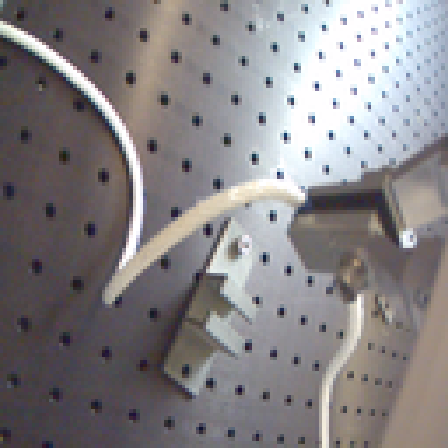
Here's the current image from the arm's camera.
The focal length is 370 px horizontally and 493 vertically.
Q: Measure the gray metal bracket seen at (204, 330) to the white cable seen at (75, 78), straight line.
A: Best guess: 13.2 centimetres.
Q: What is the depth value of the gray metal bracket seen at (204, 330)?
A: Roughly 21.0 centimetres.
